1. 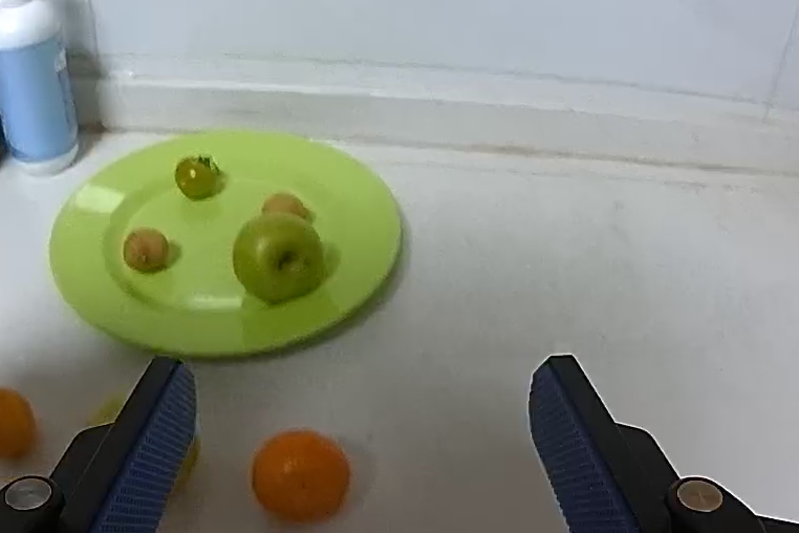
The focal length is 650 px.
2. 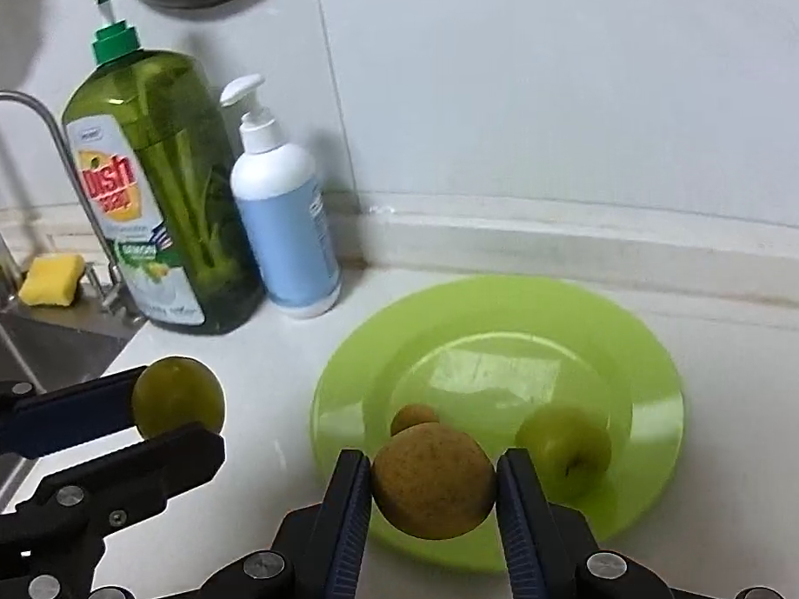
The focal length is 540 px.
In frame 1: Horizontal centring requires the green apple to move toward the right.
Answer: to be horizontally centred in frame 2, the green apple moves left.
